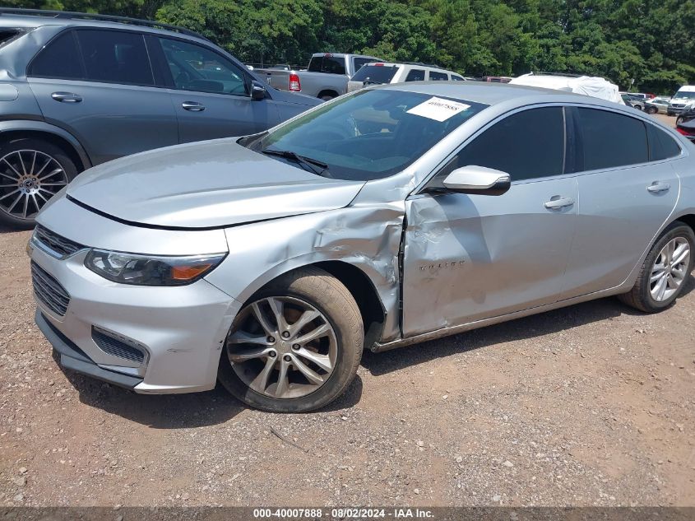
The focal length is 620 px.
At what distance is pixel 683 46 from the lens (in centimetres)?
5712

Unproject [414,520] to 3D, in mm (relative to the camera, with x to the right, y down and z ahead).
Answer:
(275, 1075, 2561)

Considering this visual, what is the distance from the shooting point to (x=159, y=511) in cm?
247

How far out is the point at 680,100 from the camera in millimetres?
39406

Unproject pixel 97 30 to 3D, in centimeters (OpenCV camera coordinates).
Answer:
(-231, -213, 572)

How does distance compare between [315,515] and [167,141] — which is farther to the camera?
[167,141]

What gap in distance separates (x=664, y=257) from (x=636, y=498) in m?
2.41

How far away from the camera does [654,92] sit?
58031mm

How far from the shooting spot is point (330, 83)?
49.7ft

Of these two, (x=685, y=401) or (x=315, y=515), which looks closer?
(x=315, y=515)

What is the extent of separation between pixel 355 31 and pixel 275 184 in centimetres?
3536

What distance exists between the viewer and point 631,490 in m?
2.86

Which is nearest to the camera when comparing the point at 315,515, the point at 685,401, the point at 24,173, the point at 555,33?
the point at 315,515

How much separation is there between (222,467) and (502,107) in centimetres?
254

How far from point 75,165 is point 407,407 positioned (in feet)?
12.9

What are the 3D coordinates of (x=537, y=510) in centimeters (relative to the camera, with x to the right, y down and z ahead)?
(82, 108, 267)

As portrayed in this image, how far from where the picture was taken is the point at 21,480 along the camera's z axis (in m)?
2.56

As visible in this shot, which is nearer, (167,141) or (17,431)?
(17,431)

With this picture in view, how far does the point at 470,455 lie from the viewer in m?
2.97

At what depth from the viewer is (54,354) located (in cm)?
345

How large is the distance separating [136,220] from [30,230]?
3324mm

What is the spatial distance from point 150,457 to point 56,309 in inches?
32.4

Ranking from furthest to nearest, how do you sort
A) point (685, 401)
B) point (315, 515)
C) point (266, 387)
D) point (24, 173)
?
1. point (24, 173)
2. point (685, 401)
3. point (266, 387)
4. point (315, 515)
